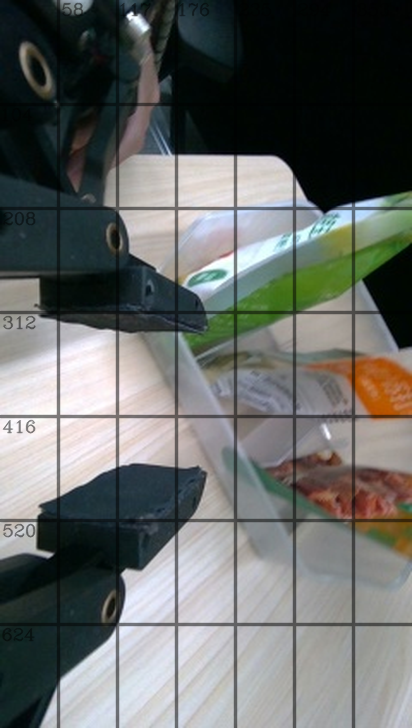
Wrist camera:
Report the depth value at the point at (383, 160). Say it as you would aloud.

Seven hundred eighty-four millimetres

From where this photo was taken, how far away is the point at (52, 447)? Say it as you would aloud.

Two hundred sixteen millimetres

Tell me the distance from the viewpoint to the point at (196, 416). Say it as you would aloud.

Two hundred fifty-six millimetres

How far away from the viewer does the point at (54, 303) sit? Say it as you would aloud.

Seventy-six millimetres

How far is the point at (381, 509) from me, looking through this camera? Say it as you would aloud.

Two hundred five millimetres

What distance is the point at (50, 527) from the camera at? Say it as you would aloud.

Seventy-six millimetres

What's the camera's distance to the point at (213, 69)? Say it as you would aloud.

Three hundred sixty-one millimetres

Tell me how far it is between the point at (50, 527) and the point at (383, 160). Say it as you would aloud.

Nine hundred forty millimetres

